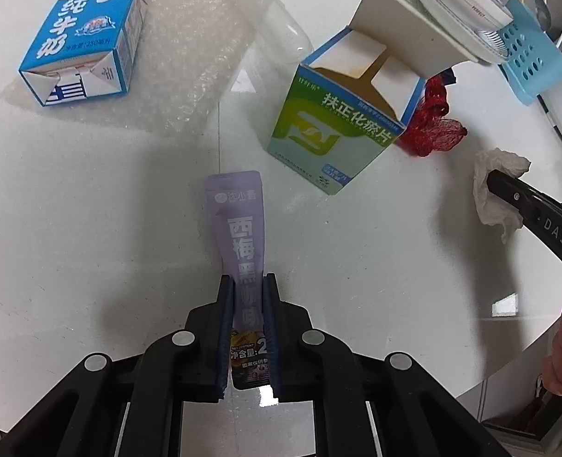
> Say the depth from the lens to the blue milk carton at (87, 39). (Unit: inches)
approximately 3.9 inches
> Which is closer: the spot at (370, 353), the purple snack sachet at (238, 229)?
the purple snack sachet at (238, 229)
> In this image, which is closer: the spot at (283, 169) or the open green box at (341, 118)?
the open green box at (341, 118)
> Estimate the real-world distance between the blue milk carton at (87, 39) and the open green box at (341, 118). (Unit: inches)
approximately 5.4 inches
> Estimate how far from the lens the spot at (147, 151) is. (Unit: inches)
approximately 5.7 inches
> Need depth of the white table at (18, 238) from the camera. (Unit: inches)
approximately 4.4 inches
